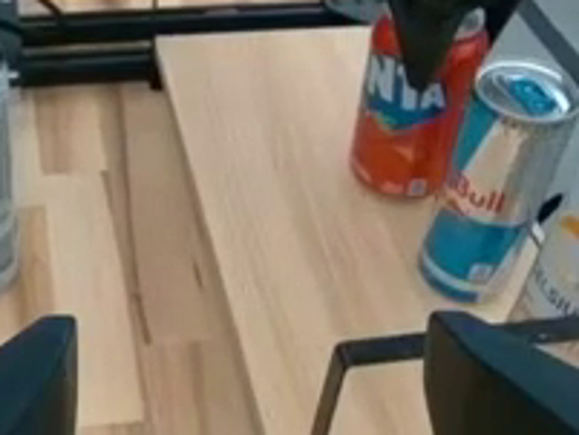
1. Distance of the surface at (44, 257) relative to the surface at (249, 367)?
17.1 centimeters
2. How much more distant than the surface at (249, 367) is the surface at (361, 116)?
8.8 centimeters
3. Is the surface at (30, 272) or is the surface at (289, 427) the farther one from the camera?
The surface at (30, 272)
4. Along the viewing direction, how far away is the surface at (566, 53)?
243.5 centimeters
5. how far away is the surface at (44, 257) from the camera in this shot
58.6 centimeters
